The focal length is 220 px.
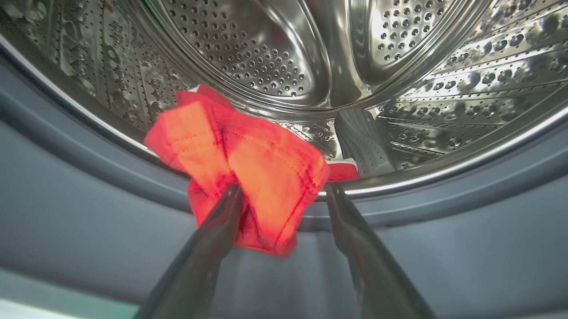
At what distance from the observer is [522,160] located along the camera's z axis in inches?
3.44

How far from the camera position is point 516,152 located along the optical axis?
0.291 feet
